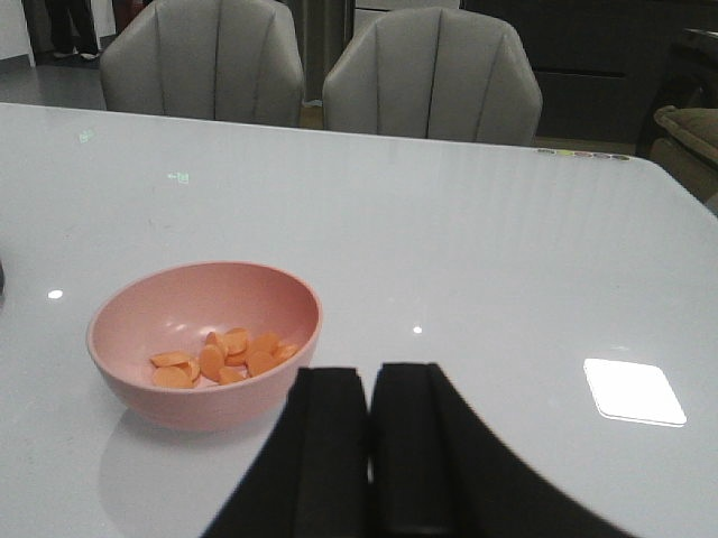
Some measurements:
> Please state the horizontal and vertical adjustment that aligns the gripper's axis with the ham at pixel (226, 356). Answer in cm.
left by 9.1 cm, then down by 12.1 cm
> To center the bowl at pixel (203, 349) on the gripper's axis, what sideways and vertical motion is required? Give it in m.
left by 0.106 m, then down by 0.117 m
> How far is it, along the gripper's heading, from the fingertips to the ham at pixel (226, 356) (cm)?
approximately 22.2 cm
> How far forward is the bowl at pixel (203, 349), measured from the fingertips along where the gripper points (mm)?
approximately 225 mm
